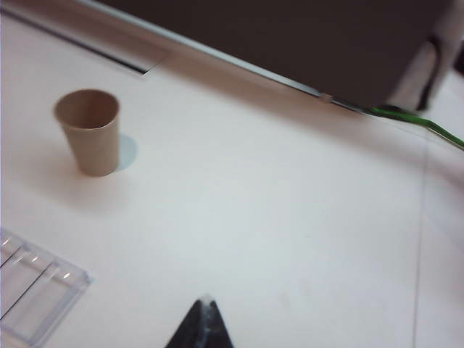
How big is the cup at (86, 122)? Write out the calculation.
Actual size ≈ 10.7 cm
Endpoints: (86, 89), (88, 174)
Size in the image = √((88 - 86)² + (174 - 89)²) = 85 px
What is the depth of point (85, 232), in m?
0.385
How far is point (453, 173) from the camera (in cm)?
55.5
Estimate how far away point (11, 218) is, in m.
0.382
